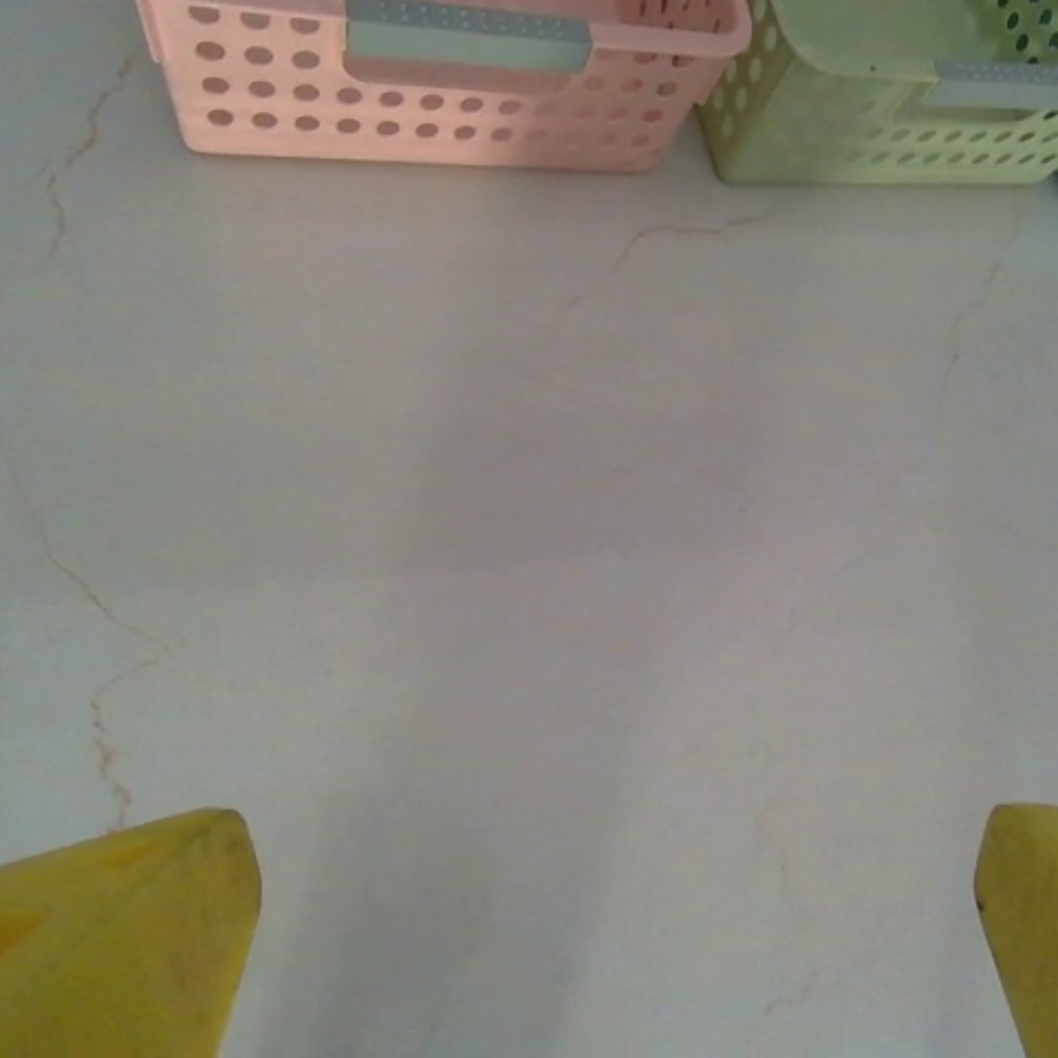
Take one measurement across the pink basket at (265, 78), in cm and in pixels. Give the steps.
Physical span ≈ 19.2 cm
Edges: (168, 85), (713, 85)
Apparent span = 713 - 168 = 545 px
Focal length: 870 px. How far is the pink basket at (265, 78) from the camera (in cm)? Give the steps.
Depth = focal length * physical span / apparent span = 870 * 19.2 / 545 = 30.6 cm
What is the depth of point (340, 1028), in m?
0.251
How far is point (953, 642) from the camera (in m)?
0.352
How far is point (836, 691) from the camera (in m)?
0.330
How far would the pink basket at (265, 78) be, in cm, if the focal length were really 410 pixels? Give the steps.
Depth = focal length * physical span / apparent span = 410 * 19.2 / 545 = 14.4 cm
